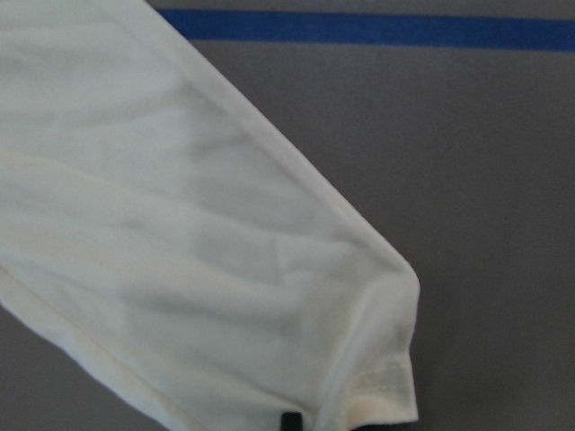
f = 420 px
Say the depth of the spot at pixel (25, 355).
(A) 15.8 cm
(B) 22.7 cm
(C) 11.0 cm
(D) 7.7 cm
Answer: A
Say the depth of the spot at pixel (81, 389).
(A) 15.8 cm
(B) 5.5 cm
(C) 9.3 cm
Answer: A
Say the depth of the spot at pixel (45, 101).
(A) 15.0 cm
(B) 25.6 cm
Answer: A
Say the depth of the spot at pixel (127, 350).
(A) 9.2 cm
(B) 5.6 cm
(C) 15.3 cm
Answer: C
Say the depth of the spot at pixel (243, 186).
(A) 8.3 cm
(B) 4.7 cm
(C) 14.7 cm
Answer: C
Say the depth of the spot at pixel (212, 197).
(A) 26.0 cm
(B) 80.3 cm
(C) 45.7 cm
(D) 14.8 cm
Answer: D
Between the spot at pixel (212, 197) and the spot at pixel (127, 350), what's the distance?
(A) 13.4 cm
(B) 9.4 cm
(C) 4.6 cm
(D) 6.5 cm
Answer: D
